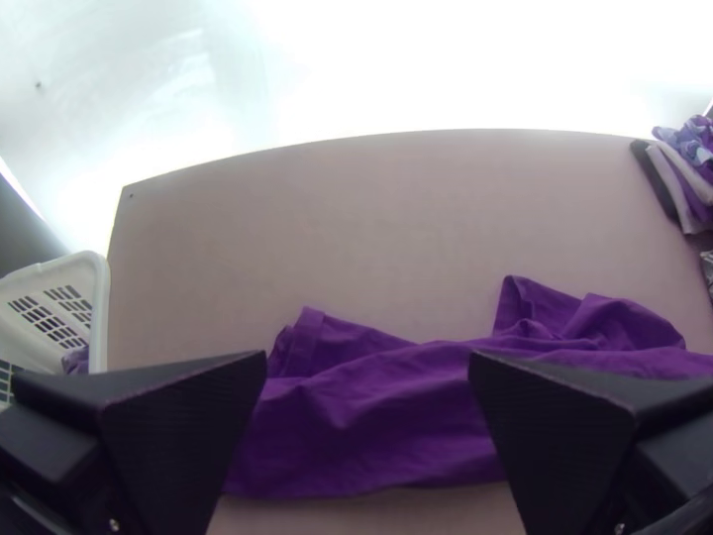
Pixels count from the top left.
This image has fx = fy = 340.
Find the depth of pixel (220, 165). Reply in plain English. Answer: Somewhere near 424 millimeters.
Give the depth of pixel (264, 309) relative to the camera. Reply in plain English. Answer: Close to 330 millimeters.
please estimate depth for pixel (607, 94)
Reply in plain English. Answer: I'd estimate 549 millimeters.
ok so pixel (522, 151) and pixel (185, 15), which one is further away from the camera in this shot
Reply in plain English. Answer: Pixel (522, 151) is the more distant one.
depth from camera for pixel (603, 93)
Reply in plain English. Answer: Roughly 546 millimeters from the viewpoint.
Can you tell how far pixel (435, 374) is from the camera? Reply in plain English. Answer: Around 271 millimeters.
